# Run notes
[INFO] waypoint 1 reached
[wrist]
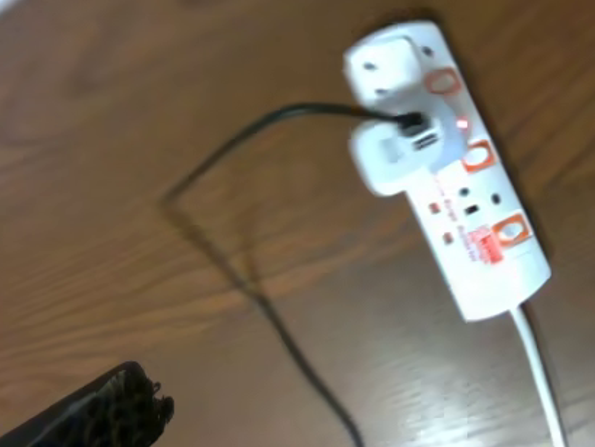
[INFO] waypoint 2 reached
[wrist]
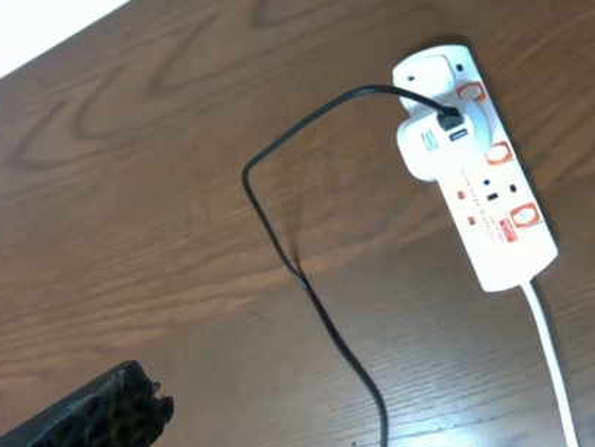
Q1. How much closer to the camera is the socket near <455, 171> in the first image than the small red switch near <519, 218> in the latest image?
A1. 5.3 centimeters.

